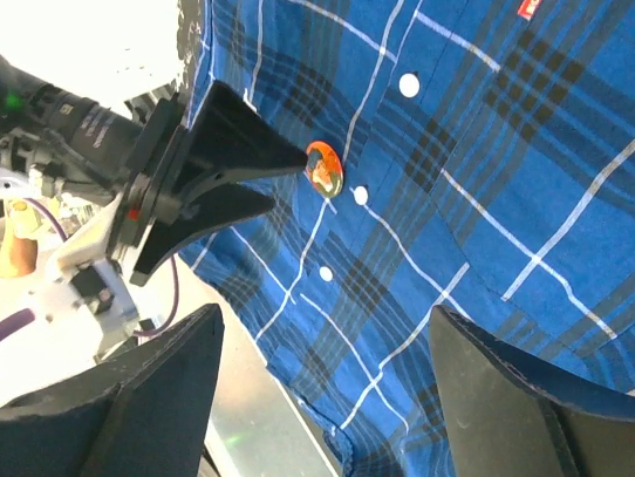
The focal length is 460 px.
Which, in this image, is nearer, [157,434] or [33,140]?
[157,434]

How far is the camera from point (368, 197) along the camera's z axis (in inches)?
12.63

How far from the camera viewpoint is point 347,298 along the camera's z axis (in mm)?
374

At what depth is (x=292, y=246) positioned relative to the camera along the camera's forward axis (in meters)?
0.418

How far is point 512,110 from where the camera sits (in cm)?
22.1

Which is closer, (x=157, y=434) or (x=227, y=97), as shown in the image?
(x=157, y=434)

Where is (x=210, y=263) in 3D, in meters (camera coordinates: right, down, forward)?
(-0.111, 0.026, 0.479)

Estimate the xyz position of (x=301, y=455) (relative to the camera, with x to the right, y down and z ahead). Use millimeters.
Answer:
(-18, 253, 526)

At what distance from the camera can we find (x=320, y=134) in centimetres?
34.2

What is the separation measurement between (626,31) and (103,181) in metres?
0.257

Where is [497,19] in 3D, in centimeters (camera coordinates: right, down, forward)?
(8.5, -10.3, 21.5)

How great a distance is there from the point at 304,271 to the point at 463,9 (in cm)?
25.4

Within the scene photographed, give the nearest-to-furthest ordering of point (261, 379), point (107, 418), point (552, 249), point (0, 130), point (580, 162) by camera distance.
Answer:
point (107, 418) → point (580, 162) → point (552, 249) → point (0, 130) → point (261, 379)

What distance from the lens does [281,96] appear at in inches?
14.20

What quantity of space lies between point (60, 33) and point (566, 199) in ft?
2.186

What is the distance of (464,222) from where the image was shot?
10.20 inches

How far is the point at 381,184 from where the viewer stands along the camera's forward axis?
0.306 metres

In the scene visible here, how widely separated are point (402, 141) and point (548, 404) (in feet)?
0.758

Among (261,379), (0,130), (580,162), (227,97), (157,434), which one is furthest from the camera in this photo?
(261,379)

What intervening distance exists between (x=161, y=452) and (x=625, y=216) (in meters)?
0.197

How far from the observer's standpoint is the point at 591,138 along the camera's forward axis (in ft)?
0.636

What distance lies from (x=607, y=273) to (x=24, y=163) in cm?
30.5

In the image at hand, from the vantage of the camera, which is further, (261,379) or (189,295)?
(189,295)
